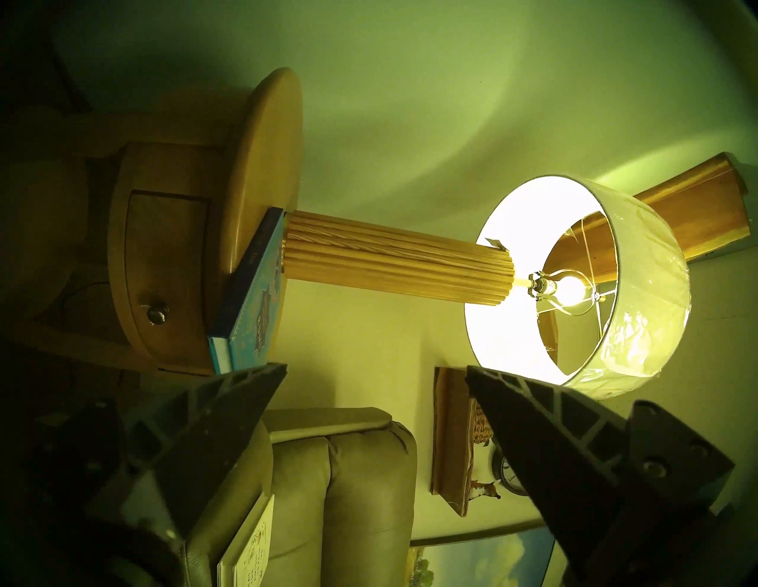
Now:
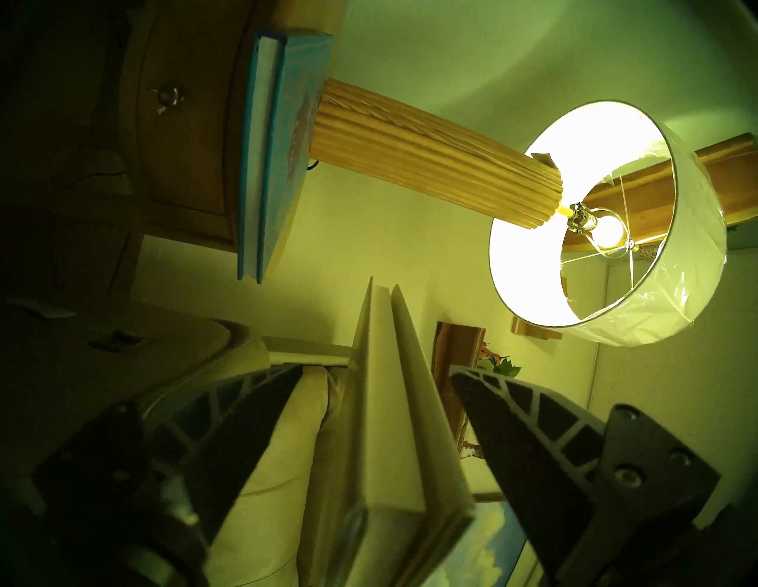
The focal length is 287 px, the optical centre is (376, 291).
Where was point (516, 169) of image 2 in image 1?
[465, 264]
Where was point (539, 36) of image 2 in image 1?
[485, 114]
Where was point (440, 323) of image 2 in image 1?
[437, 369]
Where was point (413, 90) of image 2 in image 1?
[379, 172]
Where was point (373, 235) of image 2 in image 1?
[363, 293]
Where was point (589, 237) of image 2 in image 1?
[552, 301]
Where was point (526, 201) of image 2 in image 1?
[480, 289]
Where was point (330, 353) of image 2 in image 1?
[329, 423]
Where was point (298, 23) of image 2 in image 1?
[242, 248]
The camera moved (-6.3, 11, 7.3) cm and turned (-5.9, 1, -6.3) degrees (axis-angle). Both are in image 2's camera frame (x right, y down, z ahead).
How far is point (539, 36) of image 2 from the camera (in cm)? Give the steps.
In image 1: (485, 114)
Lens distortion: too large to triangulate
Depth by eye: about 47.4 cm
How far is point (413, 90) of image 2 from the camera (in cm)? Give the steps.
In image 1: (379, 172)
Lens distortion: too large to triangulate
Depth by eye: about 73.4 cm
